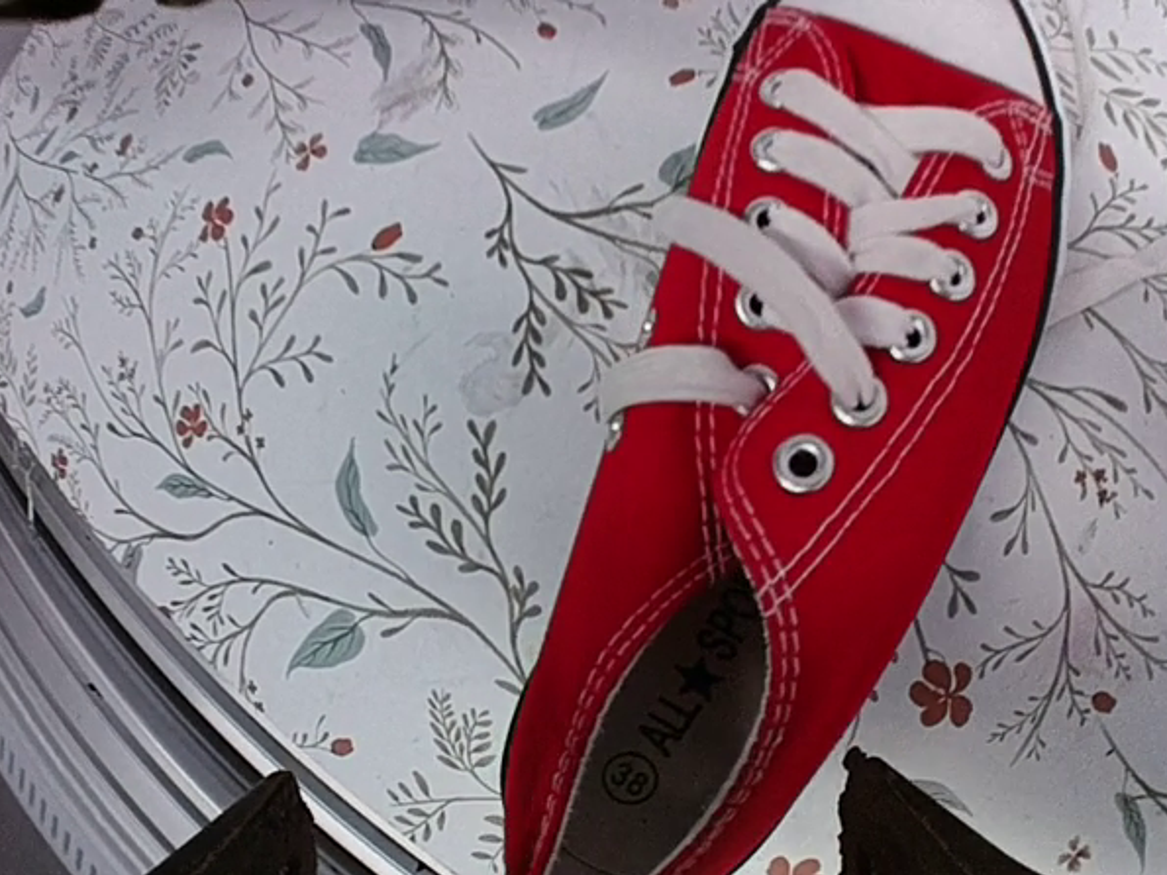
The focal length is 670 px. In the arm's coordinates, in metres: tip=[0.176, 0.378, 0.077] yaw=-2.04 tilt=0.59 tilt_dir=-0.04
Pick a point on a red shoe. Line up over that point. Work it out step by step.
Red shoe: pixel (789, 479)
Spot straight below the gripper: (589, 789)
Offset right in the image ≈ 0.032 m
Offset up in the image ≈ 0.050 m
Image right, in the arm's axes = (cos(yaw), sin(yaw)) = (cos(-2.04), sin(-2.04)) = (-0.452, -0.892)
Image up, in the arm's axes = (-sin(yaw), cos(yaw)) = (0.892, -0.452)
Move = offset right × image right + offset up × image up = 0.032 × (-0.452, -0.892) + 0.050 × (0.892, -0.452) = (0.030, -0.051) m
Goal = tip + move = (0.176, 0.378) + (0.030, -0.051) = (0.206, 0.327) m
Distance to move = √(0.030² + (-0.051)²) = 0.059 m
Already lined up (within 0.02 m)? 0.059 ≥ 0.02, so no
